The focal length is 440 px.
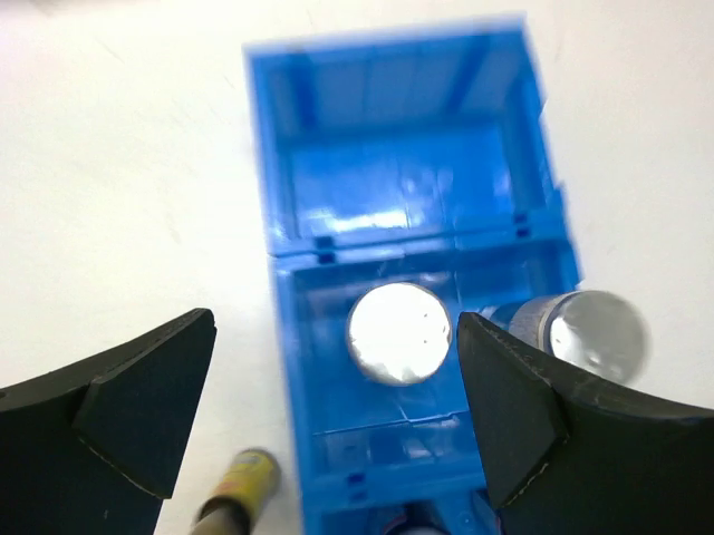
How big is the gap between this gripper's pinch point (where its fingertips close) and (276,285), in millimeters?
147

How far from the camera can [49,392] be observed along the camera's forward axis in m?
0.077

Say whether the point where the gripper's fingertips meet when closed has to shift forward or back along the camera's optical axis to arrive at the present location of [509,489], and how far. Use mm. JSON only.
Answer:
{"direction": "back", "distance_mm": 50}

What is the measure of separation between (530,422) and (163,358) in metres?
0.088

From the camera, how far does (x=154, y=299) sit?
15.55 inches

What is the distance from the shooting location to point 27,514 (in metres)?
0.070

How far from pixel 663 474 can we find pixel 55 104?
0.524 metres

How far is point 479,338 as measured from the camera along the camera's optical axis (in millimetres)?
123

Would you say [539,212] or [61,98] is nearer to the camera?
[539,212]

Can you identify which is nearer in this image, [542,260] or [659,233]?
[542,260]

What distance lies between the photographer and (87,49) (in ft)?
1.408

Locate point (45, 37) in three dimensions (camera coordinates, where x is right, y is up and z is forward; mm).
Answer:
(-301, 233, 430)

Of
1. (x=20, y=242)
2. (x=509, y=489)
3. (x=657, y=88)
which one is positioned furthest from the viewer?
(x=657, y=88)

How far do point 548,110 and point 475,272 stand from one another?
183 millimetres

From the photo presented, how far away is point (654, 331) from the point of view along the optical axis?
402 mm

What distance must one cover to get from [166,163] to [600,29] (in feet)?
1.499

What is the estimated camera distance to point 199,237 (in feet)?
1.326

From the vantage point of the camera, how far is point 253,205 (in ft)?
1.344

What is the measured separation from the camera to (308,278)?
0.317 m

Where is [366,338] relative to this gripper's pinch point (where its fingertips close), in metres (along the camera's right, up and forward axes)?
(0.015, -0.020, 0.096)

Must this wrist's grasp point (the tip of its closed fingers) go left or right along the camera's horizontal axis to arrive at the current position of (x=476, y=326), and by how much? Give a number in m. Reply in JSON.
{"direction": "right", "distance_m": 0.042}

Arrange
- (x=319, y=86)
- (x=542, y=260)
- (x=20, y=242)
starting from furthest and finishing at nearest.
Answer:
(x=20, y=242) > (x=542, y=260) > (x=319, y=86)

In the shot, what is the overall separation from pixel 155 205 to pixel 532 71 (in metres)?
0.355

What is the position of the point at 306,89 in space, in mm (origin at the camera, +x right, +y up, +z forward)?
(-34, 145, 347)

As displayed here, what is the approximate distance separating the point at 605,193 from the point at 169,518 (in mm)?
495

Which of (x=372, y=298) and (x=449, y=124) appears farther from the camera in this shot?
(x=449, y=124)

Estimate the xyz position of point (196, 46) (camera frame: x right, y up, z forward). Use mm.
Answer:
(-151, 225, 432)
